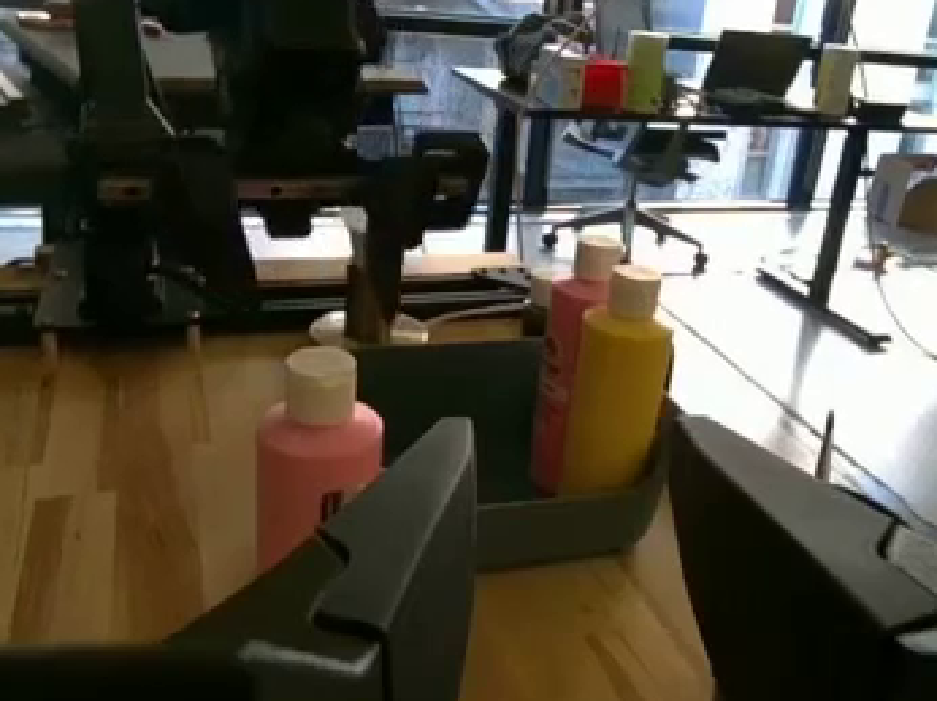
Q1. How far forward of the tool tip is the pink squeeze bottle @ (580, 293), along the tool axis? Answer in metres. Return JSON.
A1. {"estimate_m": 0.379}

Q2. What's the along-axis gap between the gripper tips and the yellow paint bottle @ (616, 388)? Answer in metres. Return JSON.
A2. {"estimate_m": 0.329}

Q3. Does the yellow paint bottle @ (616, 388) appear on the left or right relative to the tool tip? Return JSON.
A3. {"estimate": "right"}

